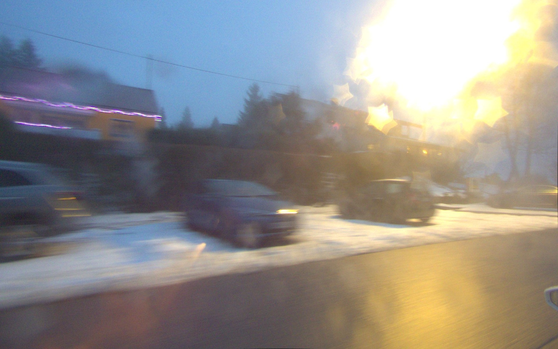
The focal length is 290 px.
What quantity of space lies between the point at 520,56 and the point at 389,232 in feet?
20.5

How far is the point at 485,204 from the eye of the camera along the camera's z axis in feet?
60.5

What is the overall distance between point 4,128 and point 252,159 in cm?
747

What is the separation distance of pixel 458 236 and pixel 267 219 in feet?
16.4

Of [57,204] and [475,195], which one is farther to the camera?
[475,195]

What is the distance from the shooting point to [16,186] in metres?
4.79

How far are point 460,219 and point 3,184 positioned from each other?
11809mm

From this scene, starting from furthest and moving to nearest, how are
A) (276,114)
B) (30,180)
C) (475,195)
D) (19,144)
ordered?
(475,195), (276,114), (19,144), (30,180)

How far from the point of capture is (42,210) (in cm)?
505

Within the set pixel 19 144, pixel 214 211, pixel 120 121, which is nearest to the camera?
pixel 214 211

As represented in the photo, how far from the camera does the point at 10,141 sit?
7.72 meters

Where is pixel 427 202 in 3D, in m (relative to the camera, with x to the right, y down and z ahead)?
(4.80, 0.82, 9.39)

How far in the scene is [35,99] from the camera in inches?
768

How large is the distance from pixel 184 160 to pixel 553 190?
63.9ft

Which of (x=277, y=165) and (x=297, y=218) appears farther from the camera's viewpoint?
(x=277, y=165)

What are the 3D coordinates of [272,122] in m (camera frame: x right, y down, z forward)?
(-0.55, -3.39, 18.49)

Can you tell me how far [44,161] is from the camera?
26.1ft

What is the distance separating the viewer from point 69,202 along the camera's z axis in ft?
17.6

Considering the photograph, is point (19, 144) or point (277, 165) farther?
point (277, 165)

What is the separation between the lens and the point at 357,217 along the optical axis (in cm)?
1019

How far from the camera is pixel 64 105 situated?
800 inches

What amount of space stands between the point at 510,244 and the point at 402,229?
230cm

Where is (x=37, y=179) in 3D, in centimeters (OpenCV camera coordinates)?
(-432, 6, 508)
